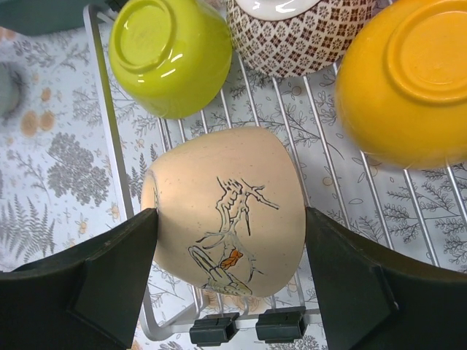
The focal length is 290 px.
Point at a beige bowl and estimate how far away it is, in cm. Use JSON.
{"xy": [224, 191], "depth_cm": 13.8}
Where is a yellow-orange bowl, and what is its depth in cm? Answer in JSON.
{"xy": [401, 84], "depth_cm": 14.4}
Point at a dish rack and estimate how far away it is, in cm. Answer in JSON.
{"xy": [180, 324], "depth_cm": 23.1}
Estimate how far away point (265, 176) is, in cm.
14.1
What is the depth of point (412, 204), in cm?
23.0
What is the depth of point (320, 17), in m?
0.179
